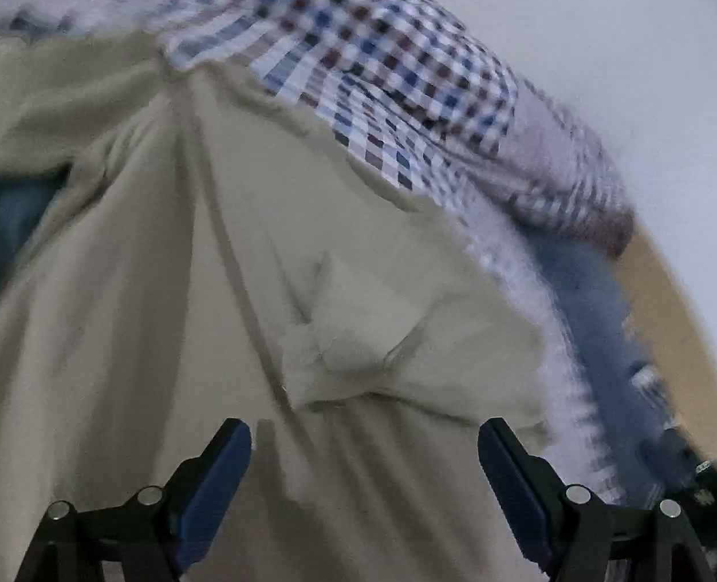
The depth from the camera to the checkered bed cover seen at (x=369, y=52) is 499mm.
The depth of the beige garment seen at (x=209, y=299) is 174mm.
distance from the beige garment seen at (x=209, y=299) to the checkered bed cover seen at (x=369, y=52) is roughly 531mm
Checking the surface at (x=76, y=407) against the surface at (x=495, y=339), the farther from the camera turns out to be the surface at (x=495, y=339).
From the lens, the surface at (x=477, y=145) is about 642mm away.
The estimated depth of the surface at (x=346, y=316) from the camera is 218mm.
